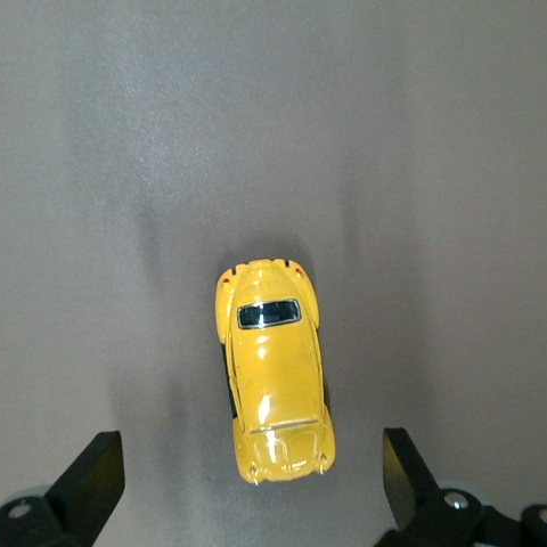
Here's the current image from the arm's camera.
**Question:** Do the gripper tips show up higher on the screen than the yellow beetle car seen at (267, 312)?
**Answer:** no

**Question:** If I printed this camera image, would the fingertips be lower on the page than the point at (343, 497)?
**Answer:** no

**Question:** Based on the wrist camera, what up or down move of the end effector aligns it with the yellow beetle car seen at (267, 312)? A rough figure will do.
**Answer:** up by 40 millimeters

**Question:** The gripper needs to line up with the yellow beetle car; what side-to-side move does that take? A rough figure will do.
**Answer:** right by 4 millimeters

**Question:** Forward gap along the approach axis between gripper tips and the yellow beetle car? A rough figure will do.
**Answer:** 31 millimeters

